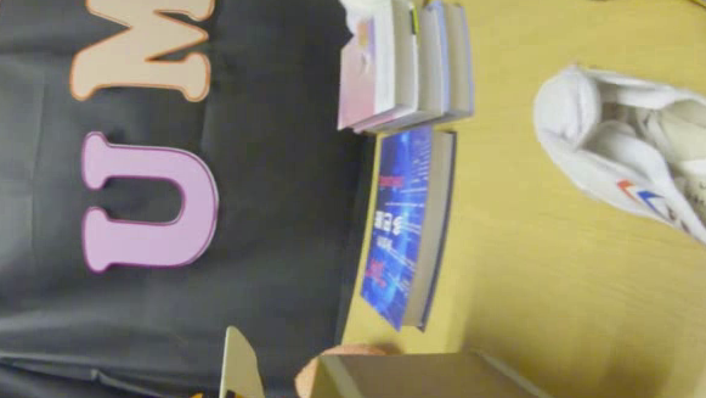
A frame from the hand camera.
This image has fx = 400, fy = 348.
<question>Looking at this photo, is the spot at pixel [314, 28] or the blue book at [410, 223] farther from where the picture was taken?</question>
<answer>the spot at pixel [314, 28]</answer>
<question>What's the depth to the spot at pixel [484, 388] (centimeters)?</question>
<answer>about 27.1 centimeters</answer>
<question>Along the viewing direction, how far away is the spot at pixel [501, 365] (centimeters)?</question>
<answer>about 33.3 centimeters</answer>
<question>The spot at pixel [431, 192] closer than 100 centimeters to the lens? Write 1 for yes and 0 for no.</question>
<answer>1</answer>
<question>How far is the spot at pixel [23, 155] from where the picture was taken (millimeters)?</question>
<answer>about 683 millimeters</answer>
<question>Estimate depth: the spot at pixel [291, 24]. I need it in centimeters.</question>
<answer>about 80.7 centimeters</answer>
